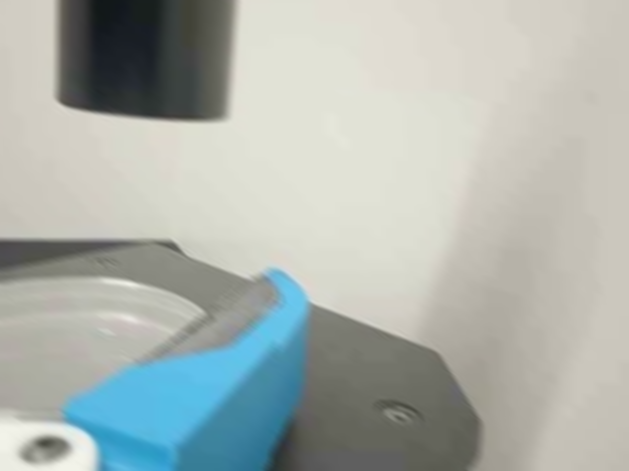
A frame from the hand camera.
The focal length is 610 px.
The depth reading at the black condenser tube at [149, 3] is 13.2cm.
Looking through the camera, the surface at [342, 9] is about 41.3cm away.
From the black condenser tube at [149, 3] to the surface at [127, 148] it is 60.6cm.
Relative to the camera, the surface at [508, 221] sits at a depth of 32.2cm.
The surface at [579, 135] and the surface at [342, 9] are 19.2cm apart.
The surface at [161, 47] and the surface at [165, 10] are 0.8cm apart.
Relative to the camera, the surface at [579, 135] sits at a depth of 28.9cm.
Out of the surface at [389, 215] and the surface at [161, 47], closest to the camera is the surface at [161, 47].
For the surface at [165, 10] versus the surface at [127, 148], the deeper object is the surface at [127, 148].
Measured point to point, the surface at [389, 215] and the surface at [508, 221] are 9.2cm apart.
